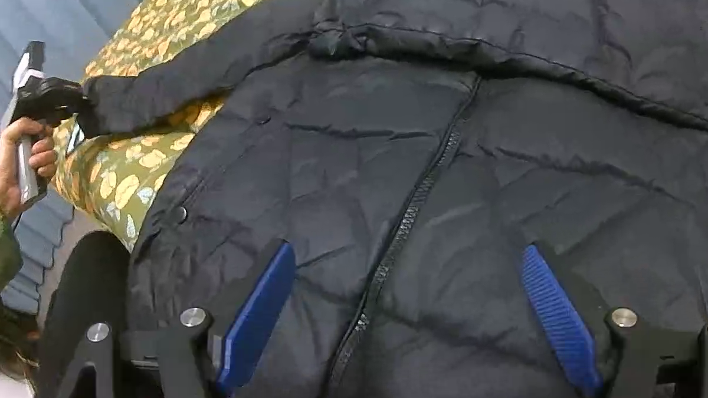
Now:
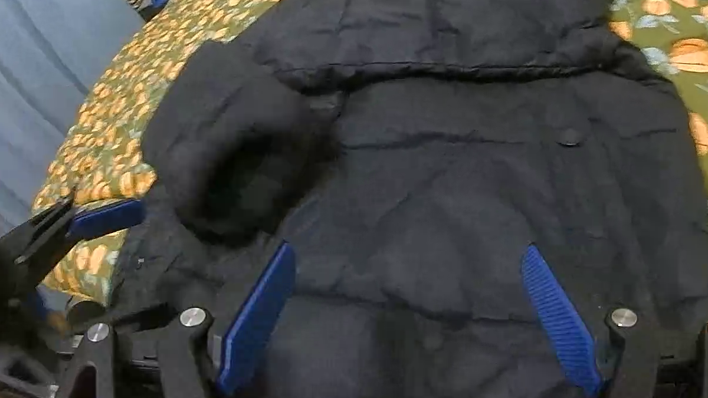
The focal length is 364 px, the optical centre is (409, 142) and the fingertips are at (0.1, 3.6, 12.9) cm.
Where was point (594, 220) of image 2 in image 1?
out of view
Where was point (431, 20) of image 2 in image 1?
[597, 28]
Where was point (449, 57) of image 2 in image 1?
[616, 77]
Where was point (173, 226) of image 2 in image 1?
[228, 180]
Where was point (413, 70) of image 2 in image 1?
[577, 79]
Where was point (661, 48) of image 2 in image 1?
out of view
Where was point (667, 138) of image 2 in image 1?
out of view
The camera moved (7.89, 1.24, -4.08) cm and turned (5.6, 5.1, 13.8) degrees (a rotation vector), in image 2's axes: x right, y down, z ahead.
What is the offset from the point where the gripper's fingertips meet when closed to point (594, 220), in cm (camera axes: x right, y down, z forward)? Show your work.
Same point in image 1: out of view, so can't triangulate
Depth by eye ≈ 15.9 cm
Right of the camera ≈ 9.1 cm
Down from the camera ≈ 3.8 cm
From the fingertips = (right, down, depth) - fingertips = (9.1, 3.8, 15.9) - (0.1, 3.6, 12.9) = (9.0, 0.2, 3.0) cm
Between the fingers? no
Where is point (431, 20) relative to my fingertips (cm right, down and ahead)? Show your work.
Same point in image 1: (597, 28)
Lens distortion: too large to triangulate
Depth by eye ≈ 30.0 cm
Right of the camera ≈ 1.9 cm
Down from the camera ≈ -10.5 cm
From the fingertips = (right, down, depth) - fingertips = (1.9, -10.5, 30.0) - (0.1, 3.6, 12.9) = (1.8, -14.1, 17.1) cm
Between the fingers? no
